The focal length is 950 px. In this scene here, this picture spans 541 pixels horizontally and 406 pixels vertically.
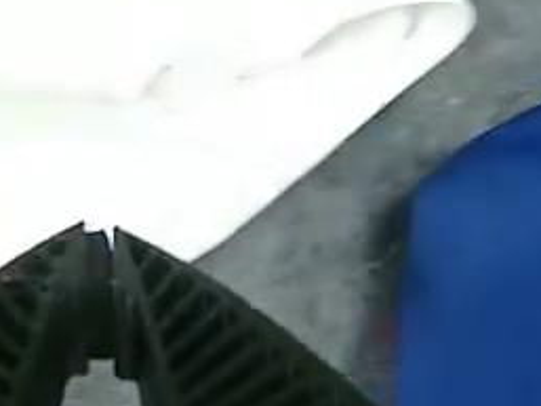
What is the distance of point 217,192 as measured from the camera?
0.20 meters

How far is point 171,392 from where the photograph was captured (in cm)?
10.6

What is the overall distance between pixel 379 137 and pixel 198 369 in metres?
0.13

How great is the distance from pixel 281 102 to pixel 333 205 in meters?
0.04

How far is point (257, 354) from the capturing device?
0.11 m

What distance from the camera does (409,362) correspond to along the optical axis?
217 millimetres

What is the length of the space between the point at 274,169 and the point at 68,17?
5.4 cm

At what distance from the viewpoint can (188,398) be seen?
105 mm

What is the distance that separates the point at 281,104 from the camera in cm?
19.9

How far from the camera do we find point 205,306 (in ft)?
0.40

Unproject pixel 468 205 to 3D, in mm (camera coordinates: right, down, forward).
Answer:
(43, 0, 214)

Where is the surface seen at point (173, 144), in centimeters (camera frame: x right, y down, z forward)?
(-2.0, -1.2, 19.6)

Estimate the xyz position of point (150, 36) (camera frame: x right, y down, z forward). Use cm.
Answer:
(-2.3, -3.2, 18.3)

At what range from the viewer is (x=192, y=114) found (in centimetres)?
19.6

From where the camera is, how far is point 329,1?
18.9 cm
